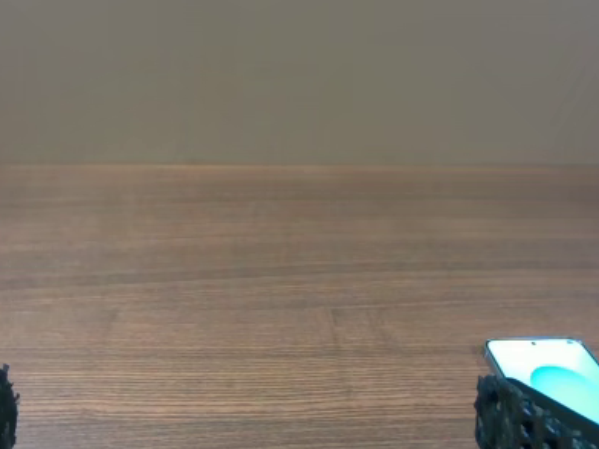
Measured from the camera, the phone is 32.9 centimeters away.
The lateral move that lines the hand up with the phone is 19.9 centimeters right.
